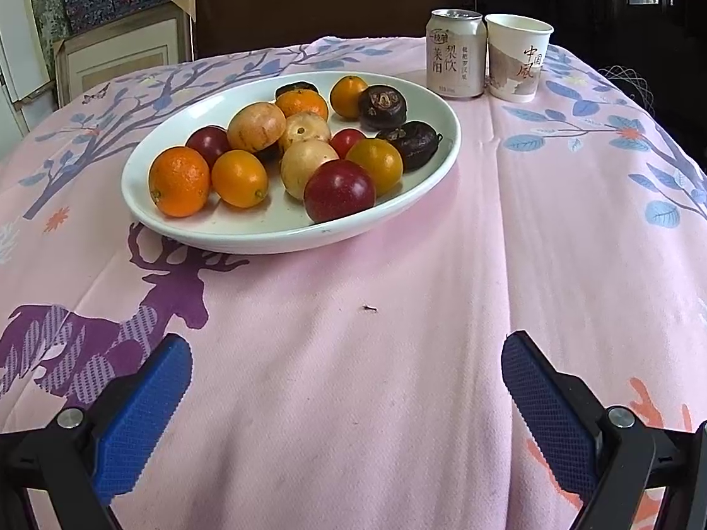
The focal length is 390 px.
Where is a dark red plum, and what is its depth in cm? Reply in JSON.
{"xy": [340, 190], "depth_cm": 20.7}
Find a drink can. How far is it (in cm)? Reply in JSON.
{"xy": [456, 51], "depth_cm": 35.2}
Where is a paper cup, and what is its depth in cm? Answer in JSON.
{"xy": [518, 57], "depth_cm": 33.5}
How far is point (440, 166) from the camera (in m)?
0.223
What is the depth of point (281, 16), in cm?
105.8
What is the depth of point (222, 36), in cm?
109.6
